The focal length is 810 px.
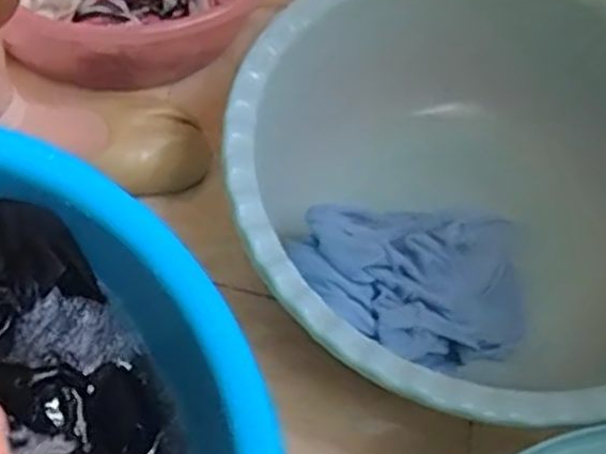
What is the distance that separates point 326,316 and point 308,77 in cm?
25.6

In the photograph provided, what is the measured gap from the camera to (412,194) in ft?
2.379

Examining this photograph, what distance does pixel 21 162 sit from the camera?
0.491m

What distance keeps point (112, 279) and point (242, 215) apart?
99mm

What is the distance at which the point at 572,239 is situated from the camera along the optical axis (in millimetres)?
684

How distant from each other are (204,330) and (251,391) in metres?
0.045

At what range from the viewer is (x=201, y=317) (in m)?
0.467

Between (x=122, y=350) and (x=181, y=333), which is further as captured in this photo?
(x=122, y=350)

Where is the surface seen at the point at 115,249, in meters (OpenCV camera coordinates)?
(-0.117, 0.014, 0.493)

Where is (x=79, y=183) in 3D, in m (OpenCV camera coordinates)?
(-0.139, -0.028, 0.491)

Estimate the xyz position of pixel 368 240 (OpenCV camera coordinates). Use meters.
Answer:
(0.044, 0.011, 0.605)

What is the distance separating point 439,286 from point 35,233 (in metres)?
0.298

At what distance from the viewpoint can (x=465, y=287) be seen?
0.632 meters

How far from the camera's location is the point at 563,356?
657 millimetres

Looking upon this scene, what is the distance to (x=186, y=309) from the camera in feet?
1.536

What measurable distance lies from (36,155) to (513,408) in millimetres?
333

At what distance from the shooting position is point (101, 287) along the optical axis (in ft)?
1.734

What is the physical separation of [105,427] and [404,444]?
0.783 feet

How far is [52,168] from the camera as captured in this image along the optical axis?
19.36 inches
